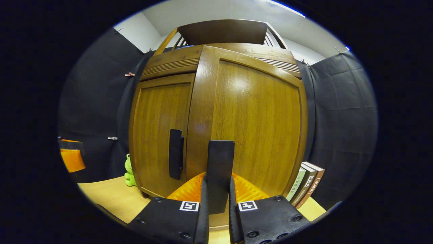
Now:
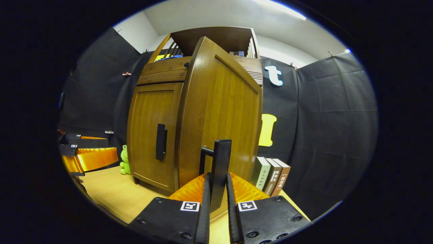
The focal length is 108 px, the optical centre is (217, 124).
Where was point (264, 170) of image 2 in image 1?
[299, 177]
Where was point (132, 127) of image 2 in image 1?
[135, 134]
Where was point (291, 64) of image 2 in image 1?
[303, 61]
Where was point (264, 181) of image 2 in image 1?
[297, 188]
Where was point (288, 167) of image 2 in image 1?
[322, 170]
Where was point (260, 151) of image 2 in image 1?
hidden
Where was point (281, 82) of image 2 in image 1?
hidden
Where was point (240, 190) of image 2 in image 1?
on the gripper
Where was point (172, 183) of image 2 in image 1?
hidden
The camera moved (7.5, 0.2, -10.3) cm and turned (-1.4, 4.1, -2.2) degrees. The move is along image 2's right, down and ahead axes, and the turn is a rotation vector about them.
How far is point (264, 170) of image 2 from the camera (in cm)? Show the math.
In image 1: (299, 177)
Lens distortion: too large to triangulate
Depth ~ 41.9 cm
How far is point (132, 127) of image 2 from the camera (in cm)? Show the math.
In image 1: (135, 134)
Lens distortion: too large to triangulate
Depth ~ 38.1 cm
